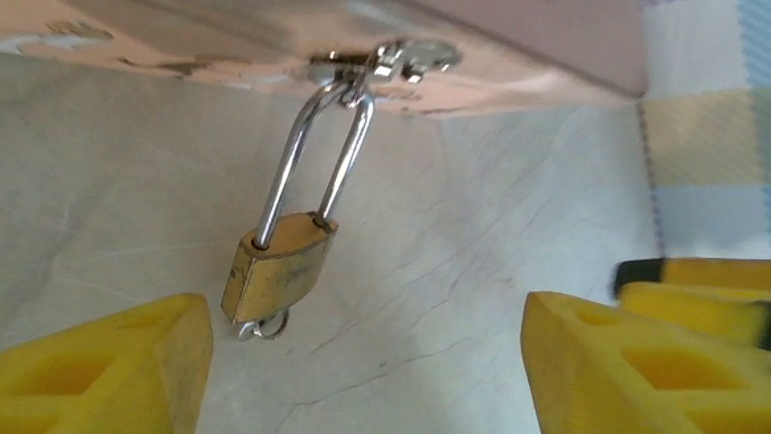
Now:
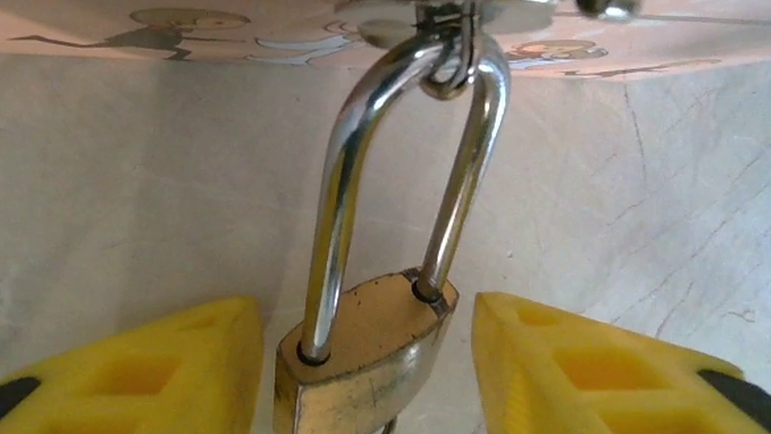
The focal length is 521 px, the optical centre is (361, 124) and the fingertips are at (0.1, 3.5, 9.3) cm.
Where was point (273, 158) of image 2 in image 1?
[224, 144]
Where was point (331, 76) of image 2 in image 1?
[261, 97]
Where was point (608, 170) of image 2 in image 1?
[425, 176]
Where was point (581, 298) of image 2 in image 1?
[405, 257]
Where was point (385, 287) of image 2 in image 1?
[297, 219]
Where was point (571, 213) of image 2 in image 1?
[401, 201]
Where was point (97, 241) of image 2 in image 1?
[119, 185]
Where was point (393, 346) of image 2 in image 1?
[302, 245]
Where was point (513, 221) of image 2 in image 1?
[366, 202]
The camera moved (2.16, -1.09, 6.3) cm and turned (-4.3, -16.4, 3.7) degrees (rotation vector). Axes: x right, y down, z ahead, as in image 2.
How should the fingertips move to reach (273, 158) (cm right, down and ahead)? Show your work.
Match in image 1: (224, 144)
Lens distortion: small
Without the rotation = (224, 144) rotated by (4.3, 16.4, -3.7) degrees = (376, 108)
Parallax in x = 376 - 273 = 103 px
Pixels from centre = 376 - 361 = 15 px
Depth = (focal length × move right - pixels from centre × move ahead) / parallax = (521 × 2.16 - 15 × 6.3) / 103 = (1125.36 - 94.5) / 103 = 1030.86 / 103 = 10.0 cm
Right of the camera = (x - centre x) × depth / focal length = (273 - 361) × 10.0 / 521 = -1.7 cm
Down from the camera = (y - centre y) × depth / focal length = (158 - 124) × 10.0 / 521 = 0.7 cm
From the fingertips = (right, down, depth) - fingertips = (-1.7, 0.7, 10.0) - (0.1, 3.5, 9.3) = (-1.8, -2.8, 0.7) cm
Between the fingers? no
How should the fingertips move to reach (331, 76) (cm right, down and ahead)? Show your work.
Match in image 1: (261, 97)
Lens distortion: small
Without the rotation = (261, 97) rotated by (4.3, 16.4, -3.7) degrees = (409, 60)
Parallax in x = 409 - 331 = 78 px
Pixels from centre = 409 - 361 = 48 px
Depth = (focal length × move right - pixels from centre × move ahead) / parallax = (521 × 2.16 - 48 × 6.3) / 78 = (1125.36 - 302.4) / 78 = 822.96 / 78 = 10.6 cm
Right of the camera = (x - centre x) × depth / focal length = (331 - 361) × 10.6 / 521 = -0.6 cm
Down from the camera = (y - centre y) × depth / focal length = (76 - 124) × 10.6 / 521 = -1.0 cm
From the fingertips = (right, down, depth) - fingertips = (-0.6, -1.0, 10.6) - (0.1, 3.5, 9.3) = (-0.7, -4.5, 1.3) cm
Between the fingers? no
